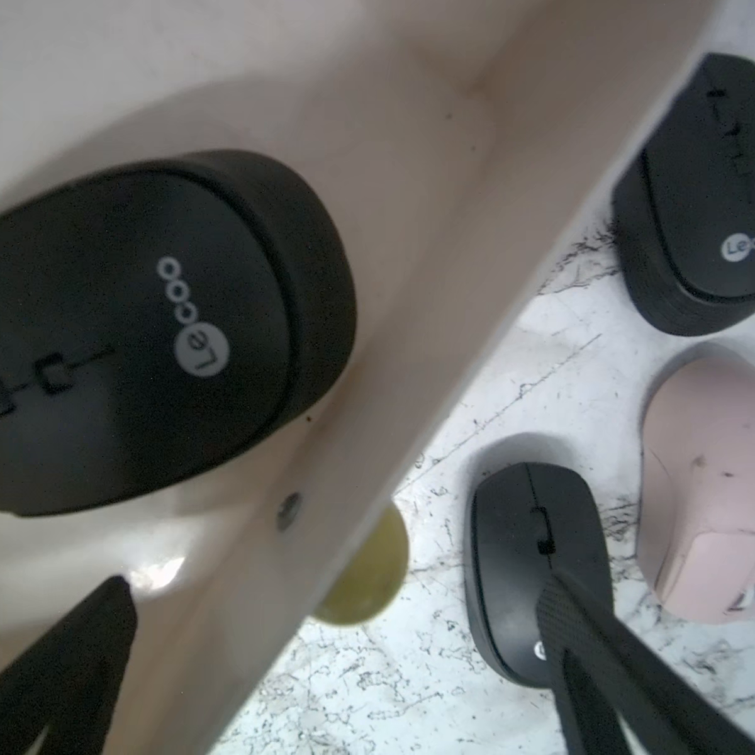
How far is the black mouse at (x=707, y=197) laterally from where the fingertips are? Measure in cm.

Probably 14 cm right.

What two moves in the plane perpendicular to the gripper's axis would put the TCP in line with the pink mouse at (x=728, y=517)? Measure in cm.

To line the gripper up with the pink mouse at (x=728, y=517) in its own frame, it should move 15 cm right and 3 cm down.

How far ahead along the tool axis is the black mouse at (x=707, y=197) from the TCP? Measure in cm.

Looks like 10 cm.

